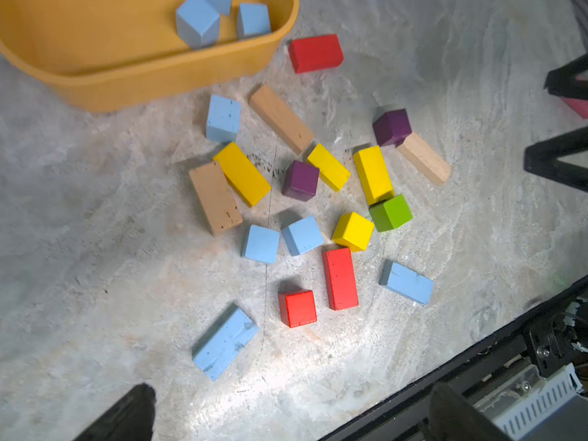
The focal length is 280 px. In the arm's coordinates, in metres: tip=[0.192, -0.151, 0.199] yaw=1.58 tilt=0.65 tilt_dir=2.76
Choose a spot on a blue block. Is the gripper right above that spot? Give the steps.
Blue block: at (236, 332)
Where the gripper would land: (239, 316)
Gap right in the image ≈ -0.003 m
Gap up in the image ≈ -0.014 m
Image right, in the arm's axes = (cos(yaw), sin(yaw)) = (cos(1.58), sin(1.58)) = (-0.009, 1.000)
Image up, in the arm's axes = (-sin(yaw), cos(yaw)) = (-1.000, -0.009)
Move = gap right * image right + gap up * image up = -0.003 * (-0.009, 1.000) + (-0.014) * (-1.000, -0.009) = (0.014, -0.003) m
New position = tip + move = (0.192, -0.151) + (0.014, -0.003) = (0.206, -0.154) m
Distance to move = sqrt(0.014^2 + (-0.003)^2) = 0.014 m
Lined up (within 0.02 m)? 0.014 < 0.02, so yes
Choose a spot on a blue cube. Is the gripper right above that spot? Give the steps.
Blue cube: at (198, 17)
Where the gripper would land: (239, 316)
Gap right in the image ≈ -0.047 m
Gap up in the image ≈ 0.264 m
Image right, in the arm's axes = (cos(yaw), sin(yaw)) = (cos(1.58), sin(1.58)) = (-0.009, 1.000)
Image up, in the arm's axes = (-sin(yaw), cos(yaw)) = (-1.000, -0.009)
Move = gap right * image right + gap up * image up = -0.047 * (-0.009, 1.000) + 0.264 * (-1.000, -0.009) = (-0.264, -0.049) m
New position = tip + move = (0.192, -0.151) + (-0.264, -0.049) = (-0.072, -0.200) m
Distance to move = sqrt((-0.264)^2 + (-0.049)^2) = 0.269 m
Lined up (within 0.02 m)? 0.269 >= 0.02, so no
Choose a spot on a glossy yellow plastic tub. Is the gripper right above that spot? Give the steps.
Glossy yellow plastic tub: at (90, 38)
Where the gripper would land: (239, 316)
Gap right in the image ≈ -0.145 m
Gap up in the image ≈ 0.246 m
Image right, in the arm's axes = (cos(yaw), sin(yaw)) = (cos(1.58), sin(1.58)) = (-0.009, 1.000)
Image up, in the arm's axes = (-sin(yaw), cos(yaw)) = (-1.000, -0.009)
Move = gap right * image right + gap up * image up = -0.145 * (-0.009, 1.000) + 0.246 * (-1.000, -0.009) = (-0.245, -0.147) m
New position = tip + move = (0.192, -0.151) + (-0.245, -0.147) = (-0.053, -0.298) m
Distance to move = sqrt((-0.245)^2 + (-0.147)^2) = 0.286 m
Lined up (within 0.02 m)? 0.286 >= 0.02, so no
